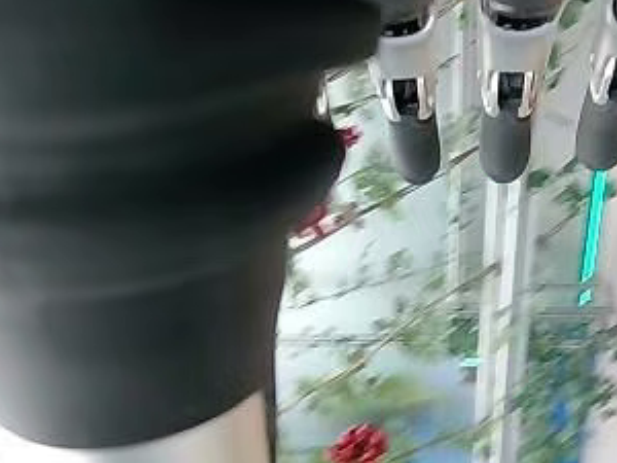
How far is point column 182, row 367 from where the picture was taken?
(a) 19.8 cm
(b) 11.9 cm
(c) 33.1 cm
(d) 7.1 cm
d
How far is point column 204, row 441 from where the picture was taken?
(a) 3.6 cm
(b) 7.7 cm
b
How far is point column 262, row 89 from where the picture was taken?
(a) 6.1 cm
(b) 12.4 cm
a
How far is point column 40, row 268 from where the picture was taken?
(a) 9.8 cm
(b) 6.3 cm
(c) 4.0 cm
b
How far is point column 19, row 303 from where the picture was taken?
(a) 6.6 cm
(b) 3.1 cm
a
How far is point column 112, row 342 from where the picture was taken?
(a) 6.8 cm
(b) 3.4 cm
a
